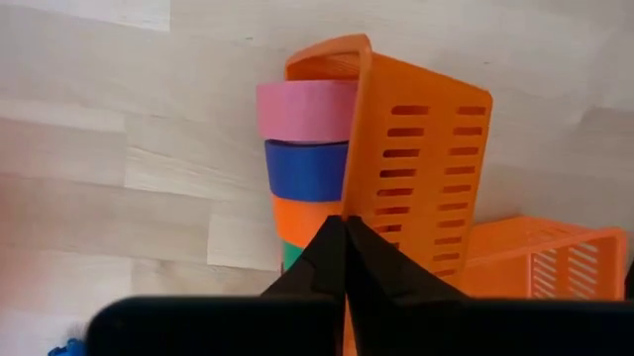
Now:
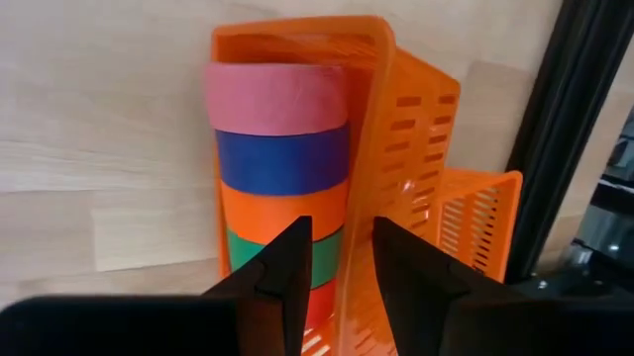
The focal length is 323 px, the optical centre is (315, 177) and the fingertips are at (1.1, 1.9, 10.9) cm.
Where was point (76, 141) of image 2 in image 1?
[205, 159]
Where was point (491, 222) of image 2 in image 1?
[592, 280]
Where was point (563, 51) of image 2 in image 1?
out of view
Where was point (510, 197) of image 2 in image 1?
[612, 256]
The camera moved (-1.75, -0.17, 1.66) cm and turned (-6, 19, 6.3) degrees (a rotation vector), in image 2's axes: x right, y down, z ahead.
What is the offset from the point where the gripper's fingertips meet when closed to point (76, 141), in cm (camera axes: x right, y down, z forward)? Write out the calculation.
Match in image 1: (205, 159)
Lens distortion: small, but the shift is too small to rely on once the turn is undone
Estimated depth ~ 14.4 cm
Right of the camera = (x - centre x) * depth / focal length = (76 - 315) * 14.4 / 323 = -10.7 cm
Down from the camera = (y - centre y) * depth / focal length = (141 - 177) * 14.4 / 323 = -1.6 cm
Offset = (right, down, depth) - fingertips = (-10.7, -1.6, 14.4) - (1.1, 1.9, 10.9) = (-11.8, -3.5, 3.5) cm
Would the fingertips close on that exact spot? no
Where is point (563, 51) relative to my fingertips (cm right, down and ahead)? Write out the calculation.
Match in image 1: out of view, so can't triangulate
Estimated depth ~ 25.0 cm
Right of the camera ~ 19.4 cm
Down from the camera ~ -9.9 cm
Offset = (right, down, depth) - fingertips = (19.4, -9.9, 25.0) - (1.1, 1.9, 10.9) = (18.3, -11.8, 14.1) cm
Would the fingertips close on that exact spot? no
